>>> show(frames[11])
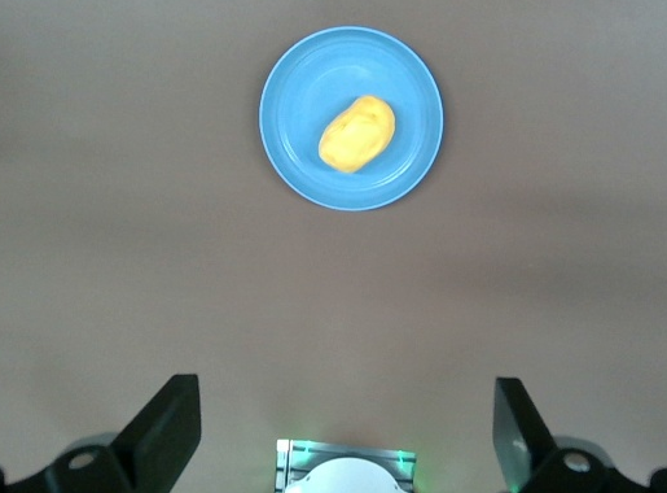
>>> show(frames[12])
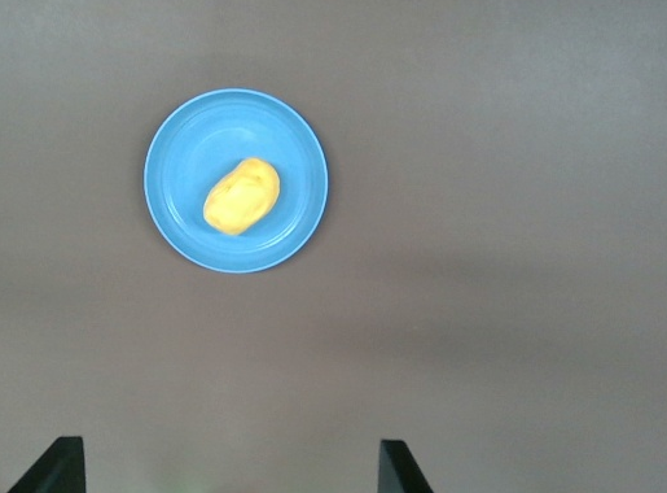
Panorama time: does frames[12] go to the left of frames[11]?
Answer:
no
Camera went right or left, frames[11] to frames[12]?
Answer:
right
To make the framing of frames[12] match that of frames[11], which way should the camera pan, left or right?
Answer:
left
